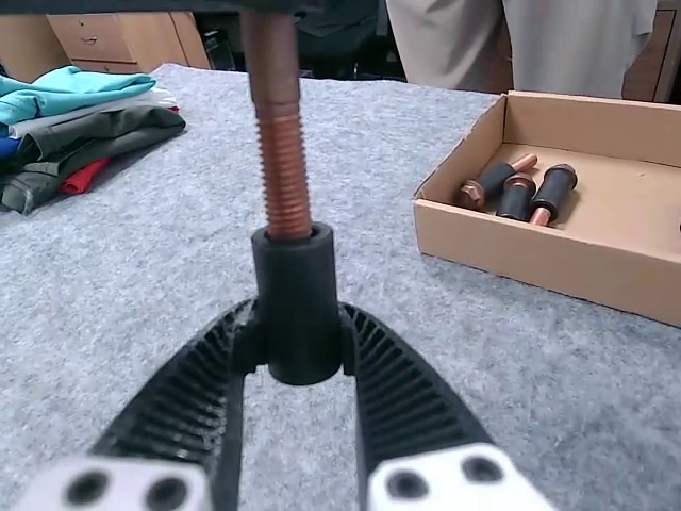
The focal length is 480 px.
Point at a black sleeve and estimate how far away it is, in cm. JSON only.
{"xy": [296, 302], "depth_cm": 11.5}
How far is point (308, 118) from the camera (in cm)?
47.1
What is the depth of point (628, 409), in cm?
20.1
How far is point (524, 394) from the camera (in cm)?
21.5
